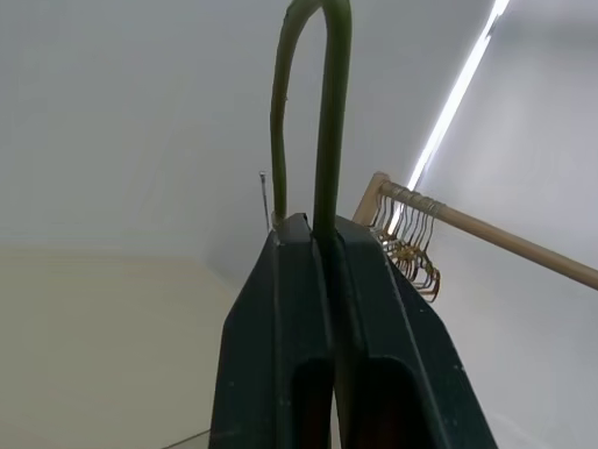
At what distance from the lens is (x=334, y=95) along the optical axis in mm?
75

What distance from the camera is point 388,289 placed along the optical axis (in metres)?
0.070

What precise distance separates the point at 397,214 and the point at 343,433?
2.719 ft

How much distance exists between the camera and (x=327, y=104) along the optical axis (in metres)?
0.076

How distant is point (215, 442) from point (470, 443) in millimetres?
33

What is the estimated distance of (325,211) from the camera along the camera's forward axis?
8.3cm

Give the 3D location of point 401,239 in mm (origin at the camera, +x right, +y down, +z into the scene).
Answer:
(188, 26, 863)

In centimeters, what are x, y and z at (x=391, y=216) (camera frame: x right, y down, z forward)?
(17.1, -1.5, 87.0)

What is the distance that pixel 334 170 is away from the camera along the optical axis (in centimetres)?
8.1

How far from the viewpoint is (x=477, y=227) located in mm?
790

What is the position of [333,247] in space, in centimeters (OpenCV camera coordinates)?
(0.6, 0.4, 7.8)

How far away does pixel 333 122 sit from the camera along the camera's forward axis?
0.253 feet

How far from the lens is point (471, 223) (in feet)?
2.612

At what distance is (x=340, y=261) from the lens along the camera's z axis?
74 mm
